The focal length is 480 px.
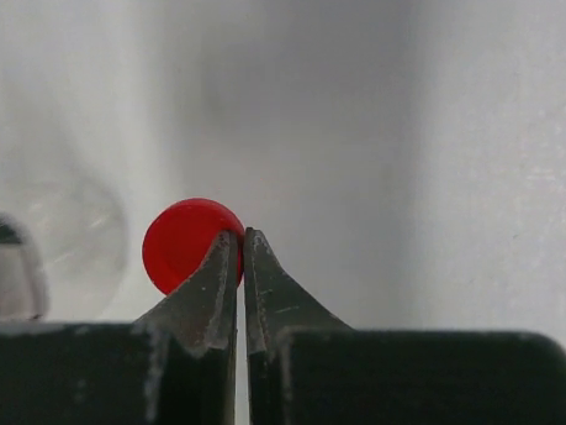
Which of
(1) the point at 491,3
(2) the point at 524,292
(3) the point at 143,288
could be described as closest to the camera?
(1) the point at 491,3

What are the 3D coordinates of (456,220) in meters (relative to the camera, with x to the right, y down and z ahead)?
(0.056, 0.002, 0.162)

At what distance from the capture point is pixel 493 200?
0.513 feet

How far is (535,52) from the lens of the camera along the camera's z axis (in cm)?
13.9

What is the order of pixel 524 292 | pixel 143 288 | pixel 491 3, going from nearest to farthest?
pixel 491 3, pixel 524 292, pixel 143 288

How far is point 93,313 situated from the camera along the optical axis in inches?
9.12

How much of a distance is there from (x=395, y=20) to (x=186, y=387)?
0.134 m

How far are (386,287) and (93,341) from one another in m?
0.153

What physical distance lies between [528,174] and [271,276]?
0.308ft

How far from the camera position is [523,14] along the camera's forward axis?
5.40 inches

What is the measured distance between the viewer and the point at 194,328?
0.246ft

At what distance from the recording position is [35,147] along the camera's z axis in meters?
0.211

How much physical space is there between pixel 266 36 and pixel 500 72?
74mm

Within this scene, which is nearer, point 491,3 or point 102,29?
point 491,3

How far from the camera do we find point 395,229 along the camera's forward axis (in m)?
0.169

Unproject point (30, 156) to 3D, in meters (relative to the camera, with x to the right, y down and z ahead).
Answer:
(-0.117, -0.026, 0.213)

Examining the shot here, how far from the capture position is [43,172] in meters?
0.214

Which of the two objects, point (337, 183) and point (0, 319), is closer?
point (0, 319)

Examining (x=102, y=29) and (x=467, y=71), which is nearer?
(x=467, y=71)

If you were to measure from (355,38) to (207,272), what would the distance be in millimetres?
93

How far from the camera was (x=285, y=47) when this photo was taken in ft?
0.528

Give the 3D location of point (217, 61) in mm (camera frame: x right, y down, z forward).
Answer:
(-24, -54, 170)

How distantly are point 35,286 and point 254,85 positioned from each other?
0.337 feet
